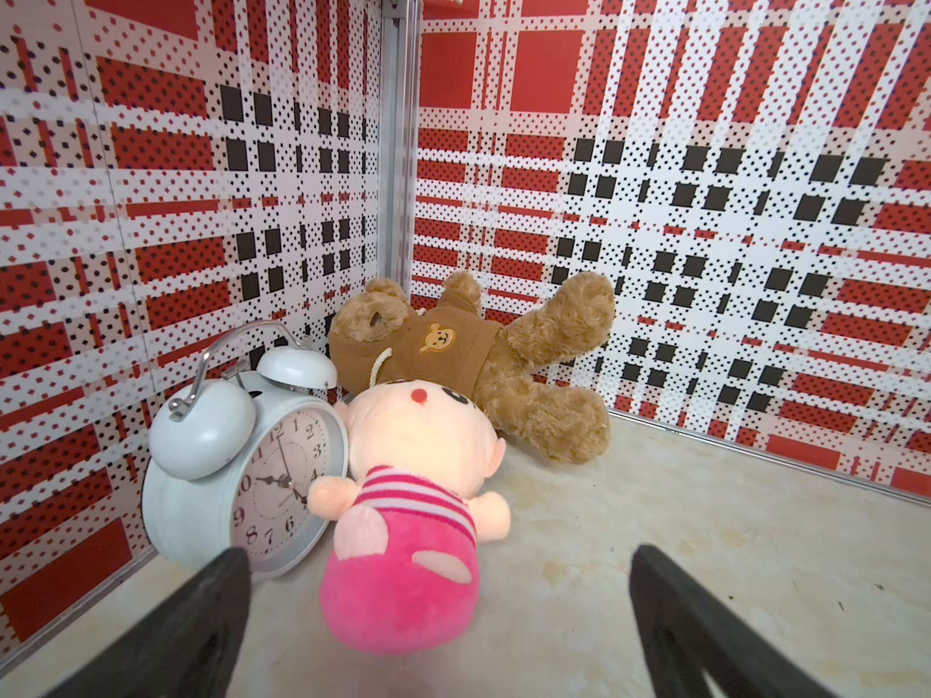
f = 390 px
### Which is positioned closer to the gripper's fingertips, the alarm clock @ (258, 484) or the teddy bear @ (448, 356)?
The alarm clock.

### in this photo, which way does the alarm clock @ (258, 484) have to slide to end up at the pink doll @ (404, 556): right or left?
Right.

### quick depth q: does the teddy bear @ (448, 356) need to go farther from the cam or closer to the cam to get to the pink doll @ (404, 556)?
Closer.

